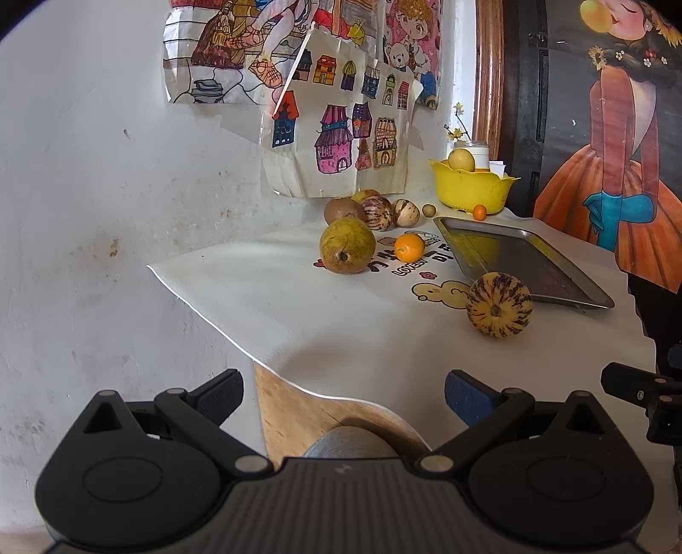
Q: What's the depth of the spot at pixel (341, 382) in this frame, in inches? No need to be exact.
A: 7
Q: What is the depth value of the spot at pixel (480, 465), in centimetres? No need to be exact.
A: 6
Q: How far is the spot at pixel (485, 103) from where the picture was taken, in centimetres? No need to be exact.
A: 64
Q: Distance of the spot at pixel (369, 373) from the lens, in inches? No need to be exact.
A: 7
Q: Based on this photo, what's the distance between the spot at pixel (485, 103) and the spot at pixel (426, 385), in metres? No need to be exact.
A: 0.78
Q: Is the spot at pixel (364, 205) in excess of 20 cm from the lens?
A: yes
